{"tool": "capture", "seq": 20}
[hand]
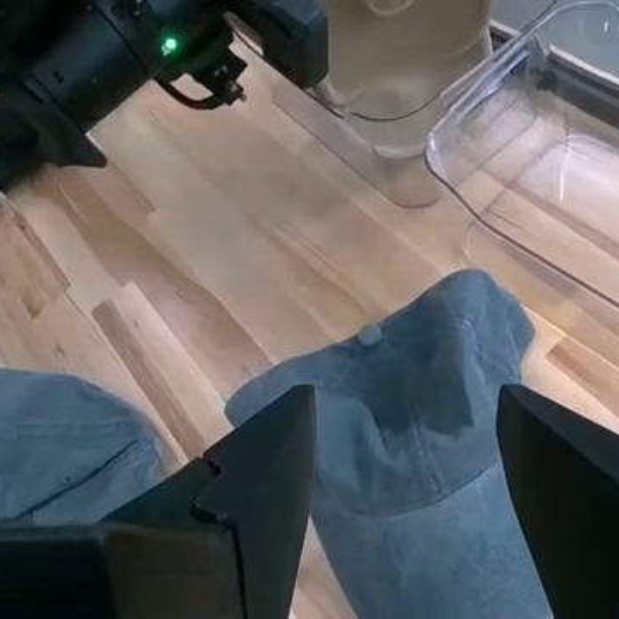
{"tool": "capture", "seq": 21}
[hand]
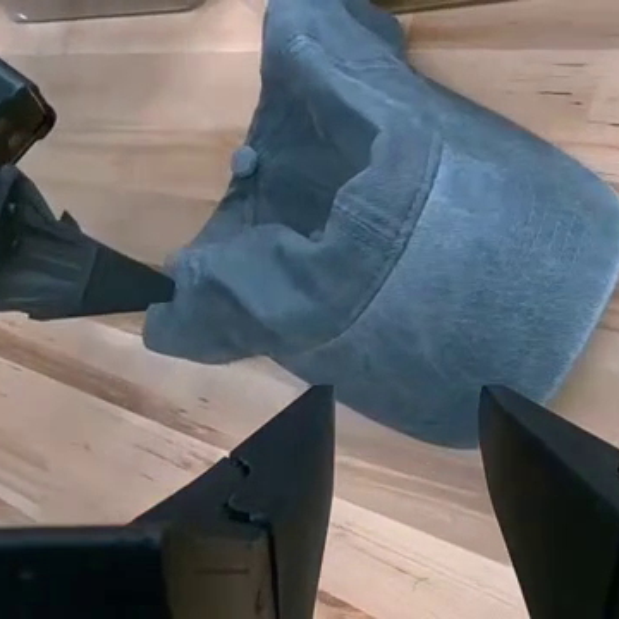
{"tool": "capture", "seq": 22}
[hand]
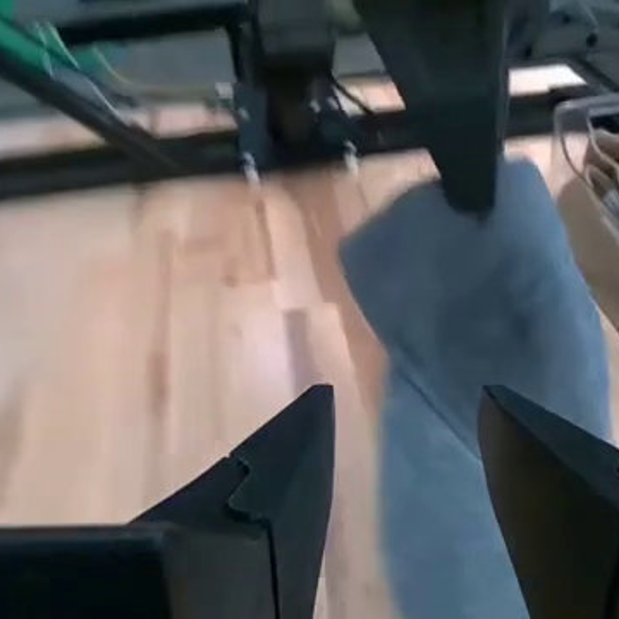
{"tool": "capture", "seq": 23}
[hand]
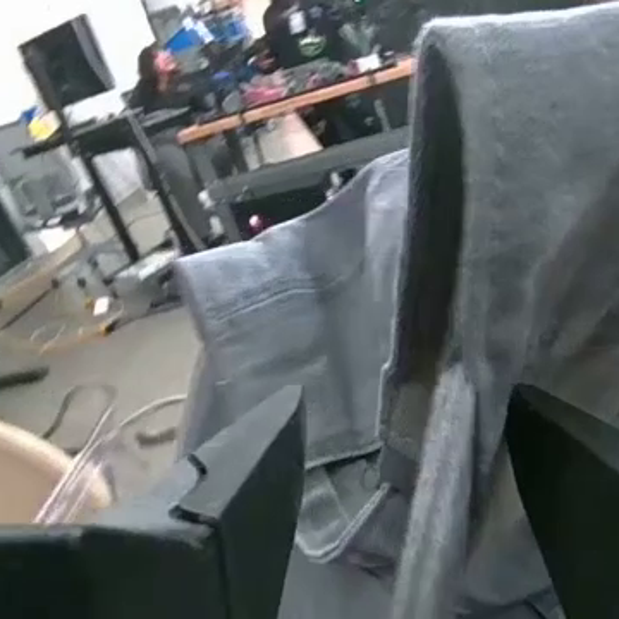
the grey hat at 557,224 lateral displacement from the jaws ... Right by 0.9 inches.
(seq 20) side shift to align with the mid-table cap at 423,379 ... Right by 1.0 inches.
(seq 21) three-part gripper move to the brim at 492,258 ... Right by 1.4 inches / up by 0.2 inches / forward by 3.8 inches.
